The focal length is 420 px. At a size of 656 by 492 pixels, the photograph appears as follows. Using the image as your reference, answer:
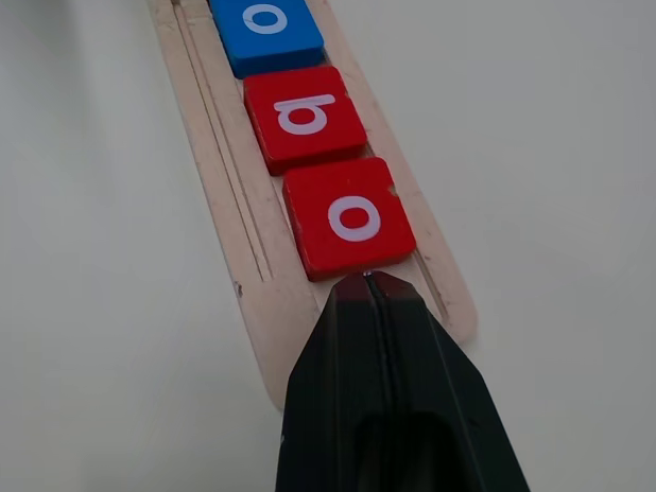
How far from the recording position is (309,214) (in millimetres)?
115

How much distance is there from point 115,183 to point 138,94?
32 mm

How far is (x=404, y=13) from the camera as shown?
0.544 ft

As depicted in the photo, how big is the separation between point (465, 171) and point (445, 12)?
0.075m

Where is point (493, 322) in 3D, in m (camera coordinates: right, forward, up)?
(0.050, 0.126, -0.023)

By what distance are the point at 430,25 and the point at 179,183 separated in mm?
118

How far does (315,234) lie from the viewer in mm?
114

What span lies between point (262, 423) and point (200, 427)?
0.015 meters

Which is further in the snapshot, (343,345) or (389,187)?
(389,187)

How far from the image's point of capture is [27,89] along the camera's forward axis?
0.123 meters

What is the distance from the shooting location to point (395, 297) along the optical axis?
7.8 centimetres

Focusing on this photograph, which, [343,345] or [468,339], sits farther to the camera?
[468,339]

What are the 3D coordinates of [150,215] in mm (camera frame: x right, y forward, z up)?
(-50, 117, 9)

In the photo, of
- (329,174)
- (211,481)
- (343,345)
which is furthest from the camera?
(329,174)

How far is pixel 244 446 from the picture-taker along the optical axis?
0.333 feet

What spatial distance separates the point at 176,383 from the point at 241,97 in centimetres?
8.5

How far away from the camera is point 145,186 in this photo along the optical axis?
120 millimetres

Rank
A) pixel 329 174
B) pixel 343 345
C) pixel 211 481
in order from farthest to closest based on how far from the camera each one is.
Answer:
pixel 329 174
pixel 211 481
pixel 343 345

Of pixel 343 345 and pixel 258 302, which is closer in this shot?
pixel 343 345

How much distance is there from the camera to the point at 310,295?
112 millimetres

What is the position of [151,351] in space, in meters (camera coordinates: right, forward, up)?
(-0.045, 0.105, -0.027)

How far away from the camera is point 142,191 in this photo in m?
0.119
